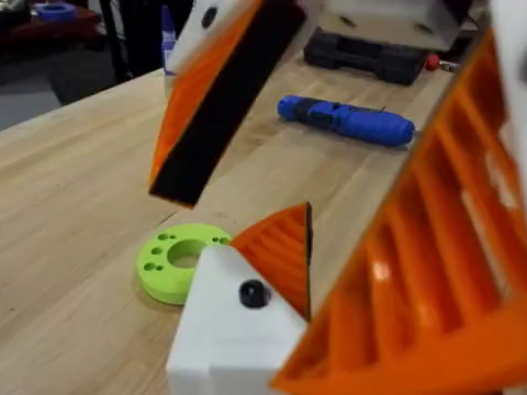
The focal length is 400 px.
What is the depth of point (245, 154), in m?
0.546
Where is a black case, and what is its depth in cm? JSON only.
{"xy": [369, 54], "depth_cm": 78.2}
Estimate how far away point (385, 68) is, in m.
0.770
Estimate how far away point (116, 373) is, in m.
0.294
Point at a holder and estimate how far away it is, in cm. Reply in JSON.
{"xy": [159, 279], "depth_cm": 34.1}
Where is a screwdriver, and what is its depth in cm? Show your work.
Position in the image: (348, 119)
Endpoints: (278, 107), (413, 134)
Size in the image = sqrt((413 - 278)^2 + (134 - 107)^2) = 138 px
Physical size ≈ 20.5 cm
Depth = focal length * physical size / size in the image = 400 * 20.5 / 138 = 59.4 cm
